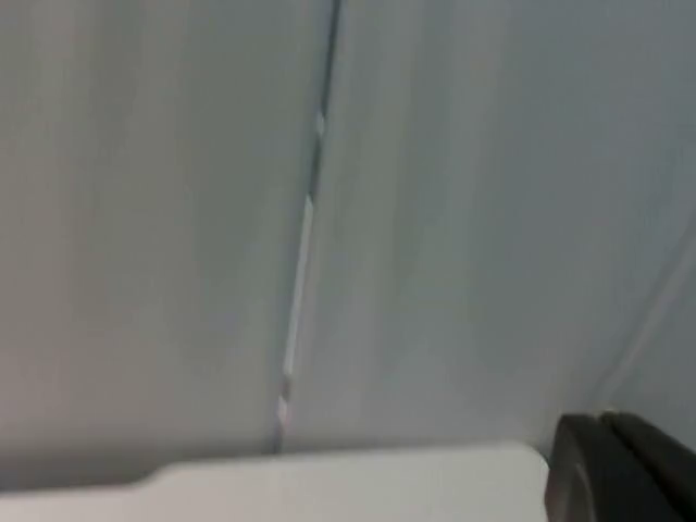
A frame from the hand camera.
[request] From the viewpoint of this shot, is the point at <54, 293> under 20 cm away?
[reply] no
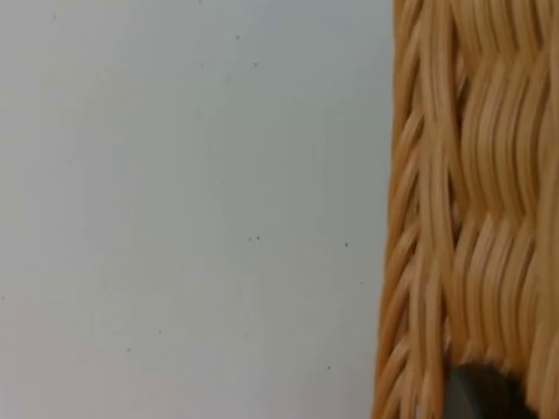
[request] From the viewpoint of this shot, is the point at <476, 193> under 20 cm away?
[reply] yes
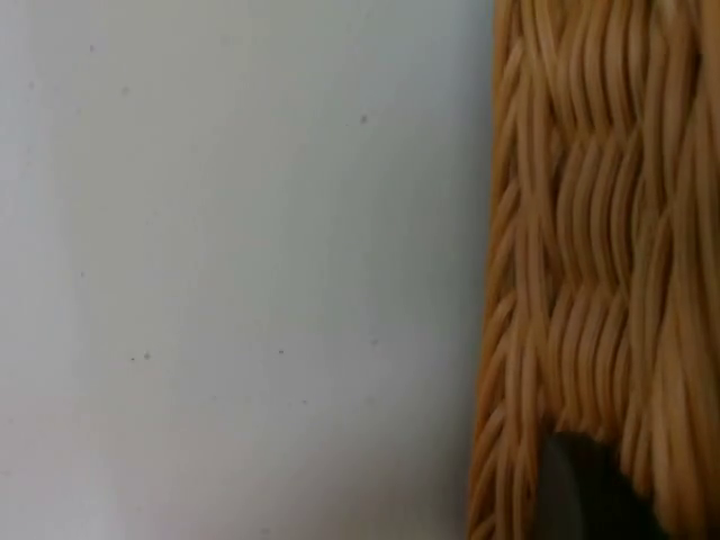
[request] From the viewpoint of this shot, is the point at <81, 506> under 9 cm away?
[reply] no
